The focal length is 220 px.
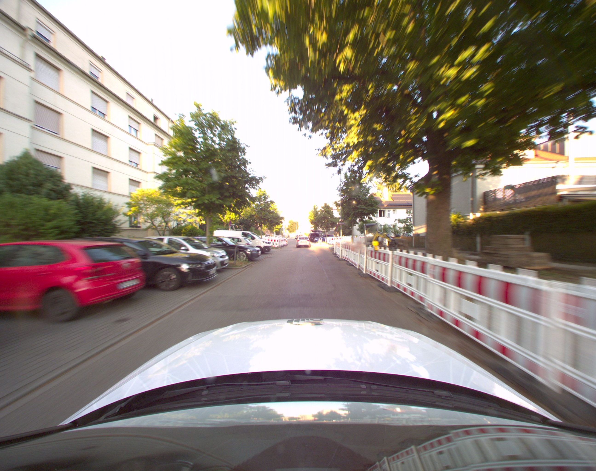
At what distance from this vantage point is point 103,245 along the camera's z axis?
4.68 m

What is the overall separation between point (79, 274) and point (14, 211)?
8637 mm

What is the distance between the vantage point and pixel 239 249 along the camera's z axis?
12.6m

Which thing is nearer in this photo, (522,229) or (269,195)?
(522,229)

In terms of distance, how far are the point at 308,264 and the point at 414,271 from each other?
7035 mm

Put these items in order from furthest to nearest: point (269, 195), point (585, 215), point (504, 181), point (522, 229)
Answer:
point (269, 195) → point (504, 181) → point (522, 229) → point (585, 215)

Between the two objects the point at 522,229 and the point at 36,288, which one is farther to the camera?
the point at 522,229

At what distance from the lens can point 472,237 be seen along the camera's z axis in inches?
507

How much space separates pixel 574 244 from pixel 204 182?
1466cm

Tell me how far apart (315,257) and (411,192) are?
8235 millimetres

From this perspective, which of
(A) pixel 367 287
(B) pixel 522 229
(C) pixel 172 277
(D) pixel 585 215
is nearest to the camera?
(C) pixel 172 277

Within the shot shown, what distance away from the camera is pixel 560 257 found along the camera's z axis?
27.7ft

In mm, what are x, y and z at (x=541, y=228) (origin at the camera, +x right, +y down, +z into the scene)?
(9876, -223, 9214)

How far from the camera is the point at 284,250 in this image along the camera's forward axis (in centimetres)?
2280

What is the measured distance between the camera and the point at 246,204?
14.3 meters

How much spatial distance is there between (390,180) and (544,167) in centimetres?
1087

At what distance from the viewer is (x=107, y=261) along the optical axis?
4.44 m

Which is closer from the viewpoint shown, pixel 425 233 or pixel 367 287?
pixel 367 287

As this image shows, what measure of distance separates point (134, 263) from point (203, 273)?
193 cm

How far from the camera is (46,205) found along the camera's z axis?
30.3 ft

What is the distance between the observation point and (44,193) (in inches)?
398

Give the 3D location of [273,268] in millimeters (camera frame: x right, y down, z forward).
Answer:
(-1320, 1580, 10319)

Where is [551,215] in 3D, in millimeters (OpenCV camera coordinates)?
(9751, -731, 8720)
